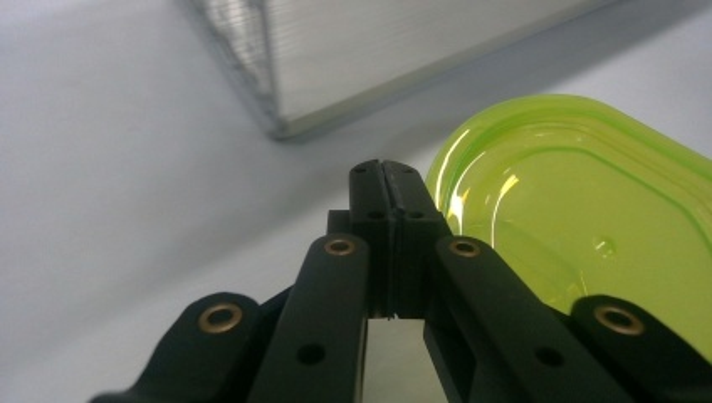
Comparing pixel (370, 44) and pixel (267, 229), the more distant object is pixel (370, 44).
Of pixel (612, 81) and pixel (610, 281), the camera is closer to pixel (610, 281).
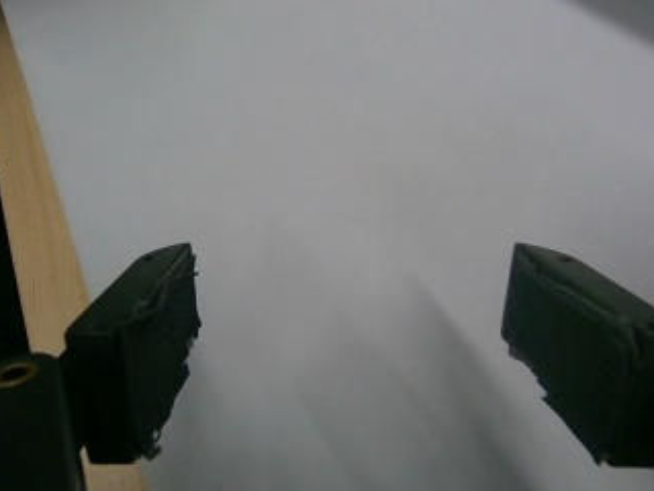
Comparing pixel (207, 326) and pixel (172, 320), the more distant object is pixel (207, 326).
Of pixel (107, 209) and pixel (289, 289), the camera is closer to pixel (289, 289).
